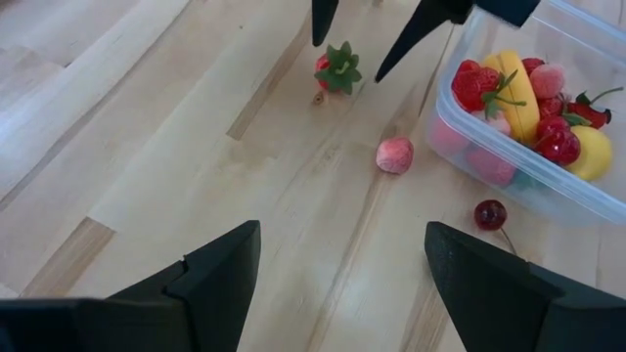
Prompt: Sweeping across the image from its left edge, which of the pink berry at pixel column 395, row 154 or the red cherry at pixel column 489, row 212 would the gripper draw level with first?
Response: the pink berry

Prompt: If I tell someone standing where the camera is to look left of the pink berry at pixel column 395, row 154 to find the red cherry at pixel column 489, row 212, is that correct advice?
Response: no

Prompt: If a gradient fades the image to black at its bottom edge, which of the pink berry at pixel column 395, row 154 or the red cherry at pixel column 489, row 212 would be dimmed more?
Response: the red cherry

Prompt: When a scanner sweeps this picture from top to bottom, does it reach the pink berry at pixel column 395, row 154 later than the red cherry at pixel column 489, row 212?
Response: no

